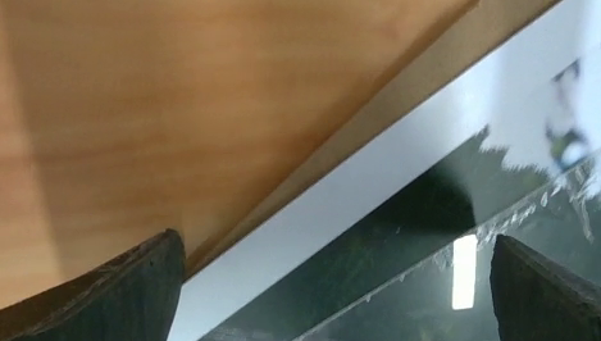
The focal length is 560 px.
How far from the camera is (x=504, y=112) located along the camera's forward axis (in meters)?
0.144

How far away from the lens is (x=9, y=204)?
0.145 metres

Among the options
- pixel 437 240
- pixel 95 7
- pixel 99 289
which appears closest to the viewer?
pixel 99 289

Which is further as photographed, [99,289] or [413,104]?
[413,104]

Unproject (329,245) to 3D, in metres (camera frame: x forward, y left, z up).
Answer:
(0.152, -0.008, -0.021)

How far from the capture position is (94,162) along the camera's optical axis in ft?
0.469

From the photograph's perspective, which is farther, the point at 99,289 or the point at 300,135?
the point at 300,135

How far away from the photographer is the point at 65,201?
5.74 inches

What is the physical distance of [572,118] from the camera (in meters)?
0.146

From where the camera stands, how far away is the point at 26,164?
0.465 ft

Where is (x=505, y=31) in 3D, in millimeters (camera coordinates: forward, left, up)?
(137, -52, 35)

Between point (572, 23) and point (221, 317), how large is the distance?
121mm

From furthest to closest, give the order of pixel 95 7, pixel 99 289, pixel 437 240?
1. pixel 437 240
2. pixel 95 7
3. pixel 99 289

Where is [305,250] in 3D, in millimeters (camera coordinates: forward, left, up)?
(152, -2, -22)

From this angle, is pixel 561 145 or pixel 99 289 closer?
pixel 99 289

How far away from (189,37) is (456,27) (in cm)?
6.6

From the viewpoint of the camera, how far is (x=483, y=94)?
0.463 ft

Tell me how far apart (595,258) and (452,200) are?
0.054 m

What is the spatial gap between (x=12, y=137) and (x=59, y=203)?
19 mm

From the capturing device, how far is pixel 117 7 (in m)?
0.131

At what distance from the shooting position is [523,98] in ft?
0.468

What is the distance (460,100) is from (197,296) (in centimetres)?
8.8

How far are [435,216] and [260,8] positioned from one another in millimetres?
72
